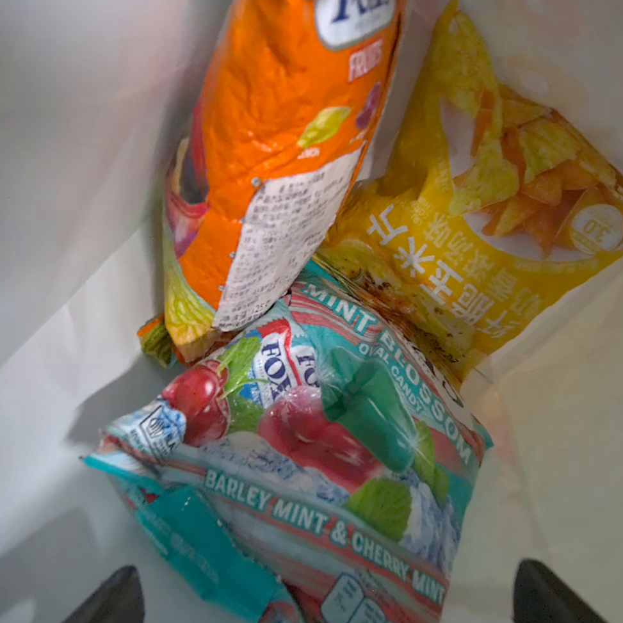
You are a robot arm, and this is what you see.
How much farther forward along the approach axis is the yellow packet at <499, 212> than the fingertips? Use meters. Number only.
0.129
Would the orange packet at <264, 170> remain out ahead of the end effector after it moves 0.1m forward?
No.
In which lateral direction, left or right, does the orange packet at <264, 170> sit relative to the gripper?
left
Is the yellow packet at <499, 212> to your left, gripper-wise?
No.
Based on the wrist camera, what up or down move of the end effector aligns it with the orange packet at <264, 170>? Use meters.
up by 0.072
